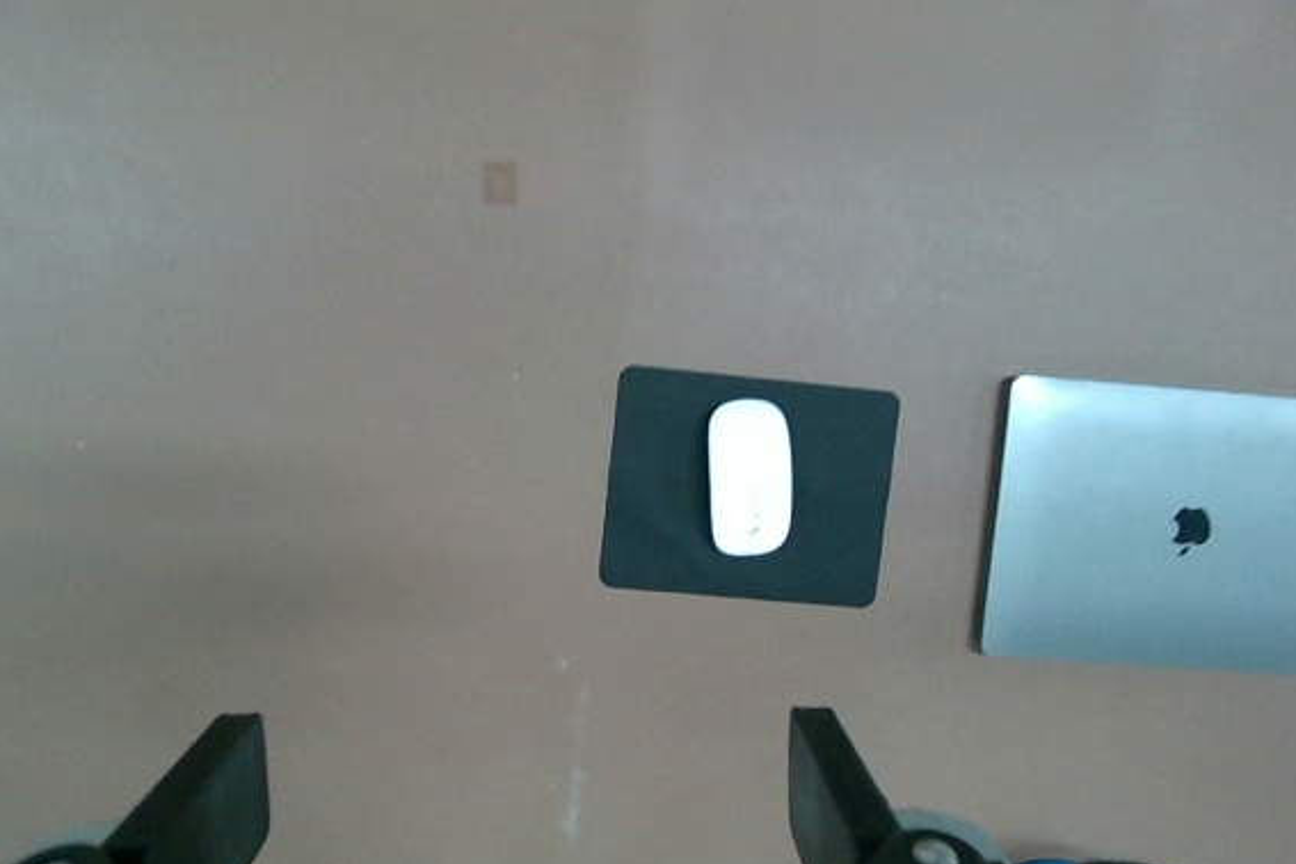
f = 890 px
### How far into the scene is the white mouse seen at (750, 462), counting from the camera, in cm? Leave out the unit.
64.2

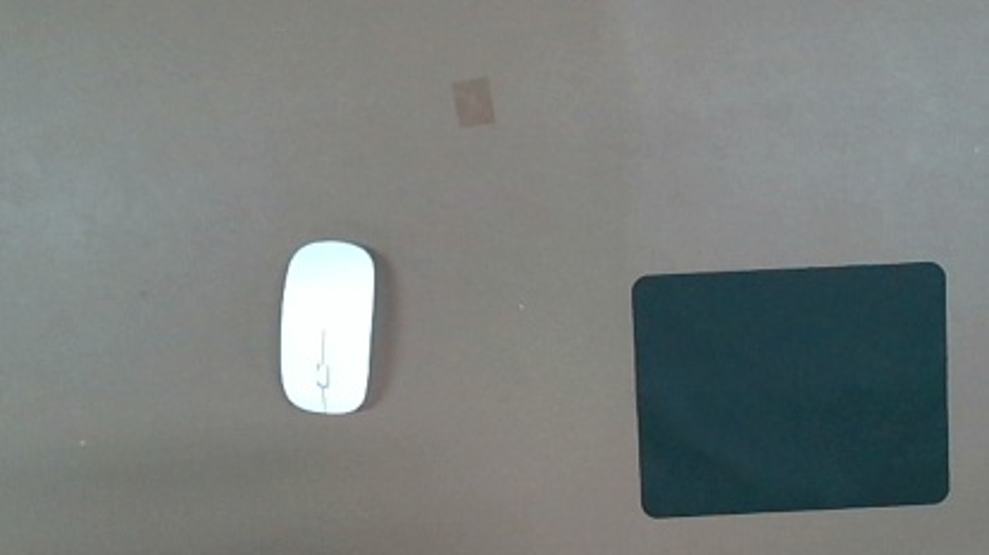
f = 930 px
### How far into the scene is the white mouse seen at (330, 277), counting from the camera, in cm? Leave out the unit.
60.1

